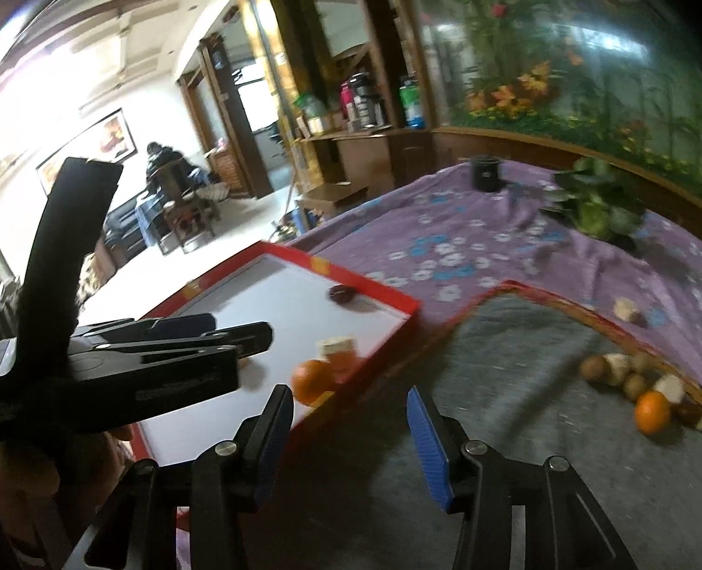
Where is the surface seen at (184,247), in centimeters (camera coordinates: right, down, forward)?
(-183.4, -47.0, 282.4)

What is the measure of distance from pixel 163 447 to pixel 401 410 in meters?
0.196

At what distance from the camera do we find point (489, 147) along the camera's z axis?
113.0cm

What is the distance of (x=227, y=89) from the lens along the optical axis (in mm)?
2696

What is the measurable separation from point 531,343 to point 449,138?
135.8cm

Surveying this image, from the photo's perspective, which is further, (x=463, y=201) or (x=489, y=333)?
(x=463, y=201)

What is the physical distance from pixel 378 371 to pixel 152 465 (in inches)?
6.92

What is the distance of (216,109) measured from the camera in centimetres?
293.5

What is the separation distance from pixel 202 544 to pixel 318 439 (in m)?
0.154

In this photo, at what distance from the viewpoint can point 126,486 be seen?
0.044 metres

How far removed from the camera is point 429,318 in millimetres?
261

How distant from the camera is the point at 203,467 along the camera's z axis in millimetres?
57

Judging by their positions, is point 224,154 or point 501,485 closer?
point 501,485

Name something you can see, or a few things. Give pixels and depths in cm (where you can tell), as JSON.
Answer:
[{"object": "grey-lined tray", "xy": [506, 361], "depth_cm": 19.7}, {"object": "pale chunk", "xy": [340, 350], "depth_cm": 21.0}, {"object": "orange", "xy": [652, 410]}, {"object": "dark fruit", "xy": [341, 294], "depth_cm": 28.7}]

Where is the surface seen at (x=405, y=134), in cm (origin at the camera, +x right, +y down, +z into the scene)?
(27.8, -78.7, 134.0)

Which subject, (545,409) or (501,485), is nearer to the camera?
(501,485)

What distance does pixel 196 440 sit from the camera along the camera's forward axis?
0.176m

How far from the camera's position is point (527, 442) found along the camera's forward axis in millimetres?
142
